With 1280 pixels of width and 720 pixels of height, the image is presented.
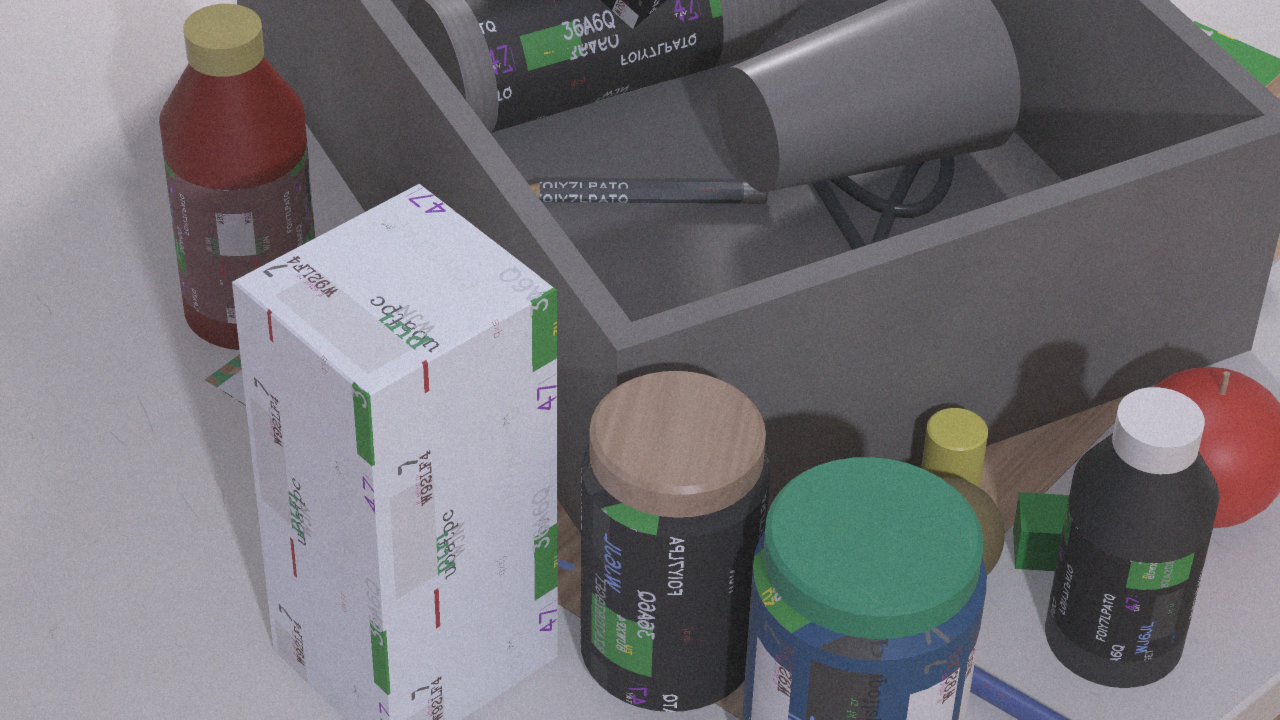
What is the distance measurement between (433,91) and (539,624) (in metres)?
0.219

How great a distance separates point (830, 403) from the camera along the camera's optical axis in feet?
3.288

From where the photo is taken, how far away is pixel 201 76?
1026 mm

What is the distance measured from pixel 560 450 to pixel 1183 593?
0.791 feet

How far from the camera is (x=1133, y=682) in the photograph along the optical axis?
38.38 inches

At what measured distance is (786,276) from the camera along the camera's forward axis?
3.144 ft

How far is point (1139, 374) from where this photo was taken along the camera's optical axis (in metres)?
1.086

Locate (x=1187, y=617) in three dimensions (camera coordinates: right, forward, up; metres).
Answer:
(0.200, 0.966, -0.094)

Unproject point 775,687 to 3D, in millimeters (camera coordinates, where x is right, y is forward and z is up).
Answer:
(46, 891, -110)

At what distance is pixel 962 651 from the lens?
87.7cm

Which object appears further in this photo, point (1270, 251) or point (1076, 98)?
point (1076, 98)

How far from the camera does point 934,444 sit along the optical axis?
3.319 ft

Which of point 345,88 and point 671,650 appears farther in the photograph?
point 345,88

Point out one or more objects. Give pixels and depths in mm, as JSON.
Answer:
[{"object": "jar", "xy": [865, 597], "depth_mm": 852}, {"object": "bottle", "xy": [1134, 544], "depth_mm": 925}]

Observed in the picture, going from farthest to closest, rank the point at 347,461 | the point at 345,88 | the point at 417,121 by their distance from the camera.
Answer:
1. the point at 345,88
2. the point at 417,121
3. the point at 347,461

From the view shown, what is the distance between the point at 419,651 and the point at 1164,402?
0.896ft

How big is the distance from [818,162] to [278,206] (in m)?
0.233

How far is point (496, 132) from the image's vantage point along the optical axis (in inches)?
47.46
